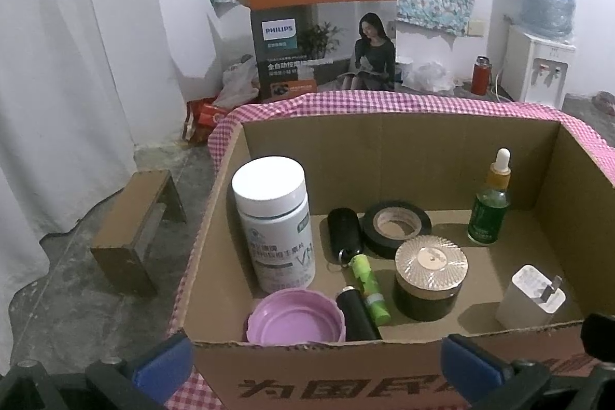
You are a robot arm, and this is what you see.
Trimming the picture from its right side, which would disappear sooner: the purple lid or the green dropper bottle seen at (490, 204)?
The green dropper bottle.
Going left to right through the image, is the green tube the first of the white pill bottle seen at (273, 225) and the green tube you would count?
No.
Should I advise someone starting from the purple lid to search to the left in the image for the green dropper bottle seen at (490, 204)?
No.
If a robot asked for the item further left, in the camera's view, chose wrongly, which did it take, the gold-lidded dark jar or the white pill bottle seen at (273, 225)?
The gold-lidded dark jar.
